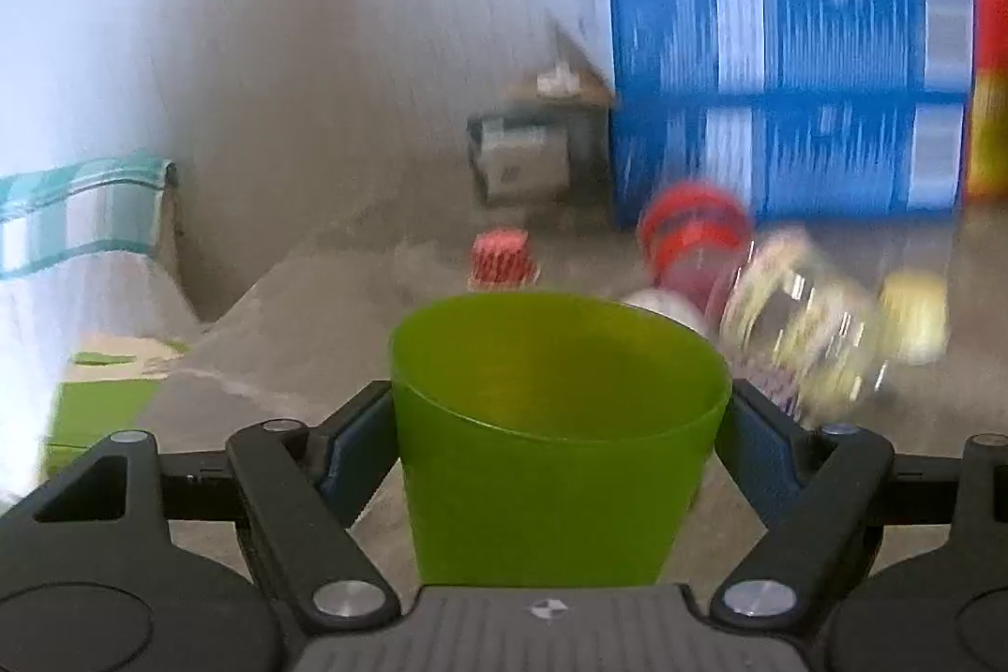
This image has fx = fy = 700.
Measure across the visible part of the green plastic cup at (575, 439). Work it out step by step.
Real size: about 5.6 cm
Edge pixels: (399, 439), (714, 439)
Apparent size = 714 - 399 = 315 px
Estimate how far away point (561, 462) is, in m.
0.11
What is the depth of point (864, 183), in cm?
54.5
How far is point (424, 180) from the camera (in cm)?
77.8
